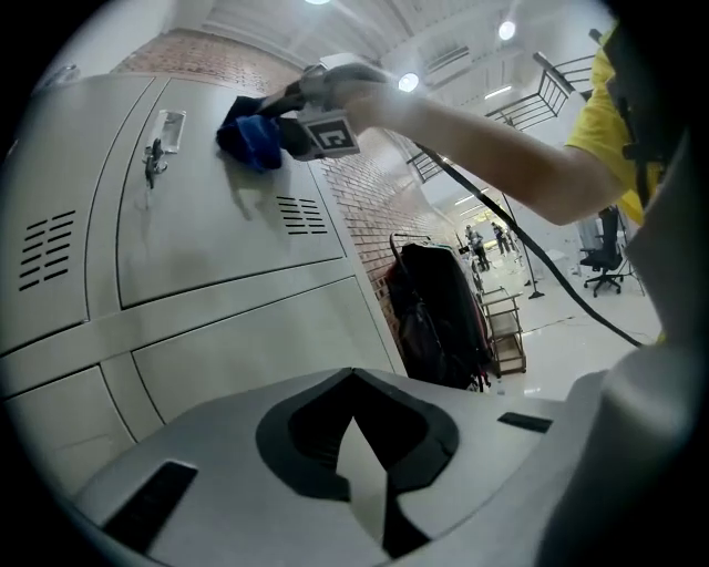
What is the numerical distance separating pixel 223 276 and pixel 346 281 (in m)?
0.15

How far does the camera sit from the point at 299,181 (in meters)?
0.23

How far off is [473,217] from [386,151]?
3.72 m

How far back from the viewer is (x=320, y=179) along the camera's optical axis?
0.27 metres

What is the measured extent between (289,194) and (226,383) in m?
0.23

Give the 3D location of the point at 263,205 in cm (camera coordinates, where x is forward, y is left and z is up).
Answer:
(17.6, 11.1, 9.3)

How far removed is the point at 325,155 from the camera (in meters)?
0.20

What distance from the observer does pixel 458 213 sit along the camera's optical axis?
4.75 metres

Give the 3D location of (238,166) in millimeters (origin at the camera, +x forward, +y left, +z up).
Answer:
(161, 149, 148)

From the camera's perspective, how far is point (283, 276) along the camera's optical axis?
0.560 ft

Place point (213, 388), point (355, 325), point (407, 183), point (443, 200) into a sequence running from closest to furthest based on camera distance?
point (213, 388) → point (355, 325) → point (407, 183) → point (443, 200)

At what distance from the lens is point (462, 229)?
4757 mm

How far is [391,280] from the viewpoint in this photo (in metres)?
1.12

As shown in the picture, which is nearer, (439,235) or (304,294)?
(304,294)

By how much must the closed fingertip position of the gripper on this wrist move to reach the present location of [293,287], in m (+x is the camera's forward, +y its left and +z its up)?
(0.065, 0.076, 0.048)

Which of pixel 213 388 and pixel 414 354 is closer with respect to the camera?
pixel 213 388

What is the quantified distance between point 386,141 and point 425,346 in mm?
4403

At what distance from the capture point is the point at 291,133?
176 mm

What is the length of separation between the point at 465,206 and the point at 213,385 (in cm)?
636.0

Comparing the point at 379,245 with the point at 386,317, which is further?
the point at 379,245

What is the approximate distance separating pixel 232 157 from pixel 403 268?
819 mm

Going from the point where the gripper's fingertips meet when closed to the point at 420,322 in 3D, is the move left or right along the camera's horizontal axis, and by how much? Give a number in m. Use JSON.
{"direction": "right", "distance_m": 0.295}

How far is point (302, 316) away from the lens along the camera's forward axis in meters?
0.17

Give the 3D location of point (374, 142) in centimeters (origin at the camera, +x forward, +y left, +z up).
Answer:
(241.8, -34.1, 247.3)

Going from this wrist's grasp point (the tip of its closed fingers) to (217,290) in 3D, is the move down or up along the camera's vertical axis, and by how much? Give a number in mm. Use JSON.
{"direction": "up", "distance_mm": 47}

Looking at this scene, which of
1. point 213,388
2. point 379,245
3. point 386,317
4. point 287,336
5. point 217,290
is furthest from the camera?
point 379,245

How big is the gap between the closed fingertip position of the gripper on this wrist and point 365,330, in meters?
0.12
